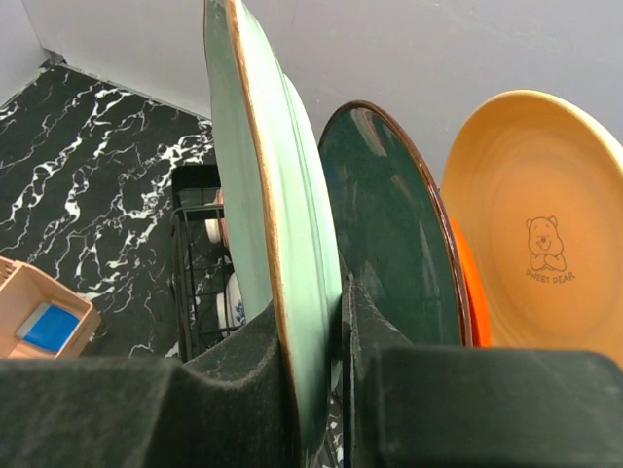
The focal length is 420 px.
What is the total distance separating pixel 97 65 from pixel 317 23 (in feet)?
1.29

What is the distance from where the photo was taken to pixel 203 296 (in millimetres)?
543

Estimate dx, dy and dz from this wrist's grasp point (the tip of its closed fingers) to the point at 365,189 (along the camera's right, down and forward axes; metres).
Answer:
(0.024, -0.043, 0.074)

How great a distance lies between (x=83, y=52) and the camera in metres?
0.70

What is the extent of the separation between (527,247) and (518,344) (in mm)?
71

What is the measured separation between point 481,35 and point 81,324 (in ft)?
1.83

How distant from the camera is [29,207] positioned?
0.57 meters

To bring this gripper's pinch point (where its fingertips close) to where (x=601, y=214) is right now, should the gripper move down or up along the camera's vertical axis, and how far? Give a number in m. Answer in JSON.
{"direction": "up", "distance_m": 0.029}

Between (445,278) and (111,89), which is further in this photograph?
(111,89)

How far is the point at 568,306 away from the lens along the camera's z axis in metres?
0.25

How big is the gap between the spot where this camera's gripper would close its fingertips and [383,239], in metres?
0.07

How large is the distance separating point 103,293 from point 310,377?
1.622 ft

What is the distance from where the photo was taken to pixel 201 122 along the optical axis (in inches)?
27.60

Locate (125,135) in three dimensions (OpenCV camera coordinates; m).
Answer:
(-0.279, -0.149, 0.659)

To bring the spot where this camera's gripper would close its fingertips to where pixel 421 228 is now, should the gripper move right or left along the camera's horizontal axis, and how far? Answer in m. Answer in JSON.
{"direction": "right", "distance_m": 0.040}

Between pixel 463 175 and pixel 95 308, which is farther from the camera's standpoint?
pixel 95 308

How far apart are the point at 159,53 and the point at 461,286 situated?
65.3cm

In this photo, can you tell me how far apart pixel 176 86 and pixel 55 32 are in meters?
0.20

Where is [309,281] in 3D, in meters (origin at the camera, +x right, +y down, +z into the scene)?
(0.000, 0.011, 0.102)

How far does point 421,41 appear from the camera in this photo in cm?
52.0

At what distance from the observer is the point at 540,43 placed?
18.71 inches

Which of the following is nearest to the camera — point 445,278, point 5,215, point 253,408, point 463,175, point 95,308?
point 253,408

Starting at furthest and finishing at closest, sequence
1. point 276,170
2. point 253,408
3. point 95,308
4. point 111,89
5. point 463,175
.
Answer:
point 111,89
point 95,308
point 463,175
point 276,170
point 253,408

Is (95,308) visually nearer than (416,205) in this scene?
No

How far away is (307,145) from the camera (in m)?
0.12

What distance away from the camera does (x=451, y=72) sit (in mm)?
537

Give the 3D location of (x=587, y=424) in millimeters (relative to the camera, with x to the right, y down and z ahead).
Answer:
(20, 14, 29)
